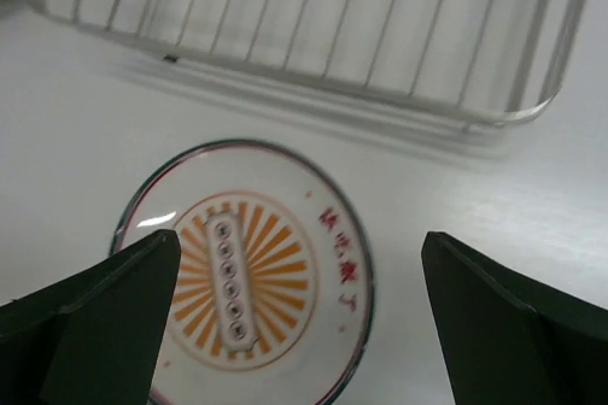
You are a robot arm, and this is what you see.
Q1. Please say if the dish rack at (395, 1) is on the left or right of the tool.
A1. right

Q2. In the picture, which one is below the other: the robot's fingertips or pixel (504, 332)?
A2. pixel (504, 332)

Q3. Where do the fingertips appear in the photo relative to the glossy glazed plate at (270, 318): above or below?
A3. above

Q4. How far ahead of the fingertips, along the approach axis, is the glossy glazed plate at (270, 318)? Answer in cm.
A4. 5.6

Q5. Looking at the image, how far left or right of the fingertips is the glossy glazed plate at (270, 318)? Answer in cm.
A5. left 2.0

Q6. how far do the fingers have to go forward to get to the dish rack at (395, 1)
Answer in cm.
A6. 22.5

